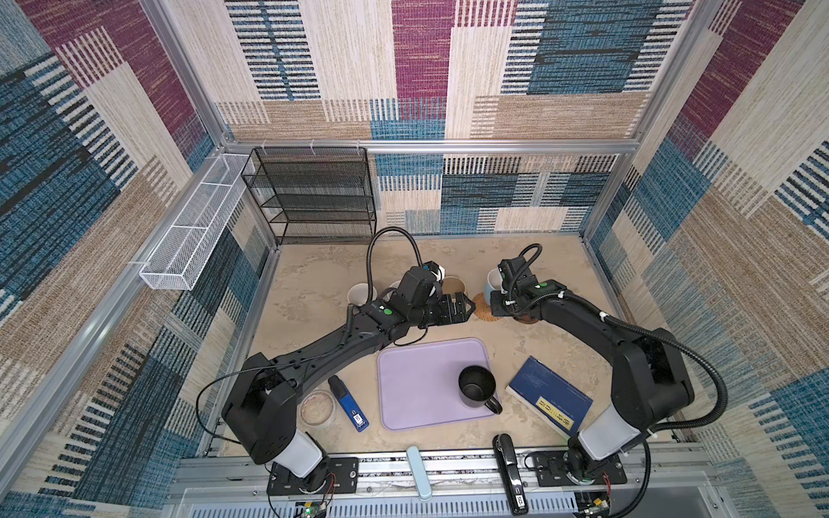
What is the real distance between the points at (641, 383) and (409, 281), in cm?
39.1
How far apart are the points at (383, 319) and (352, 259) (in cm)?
62.0
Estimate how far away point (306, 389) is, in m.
0.468
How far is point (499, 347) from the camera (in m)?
0.946
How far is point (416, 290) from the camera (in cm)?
61.8
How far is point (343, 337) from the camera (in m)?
0.525
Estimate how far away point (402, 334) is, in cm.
62.0
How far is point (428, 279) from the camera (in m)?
0.628
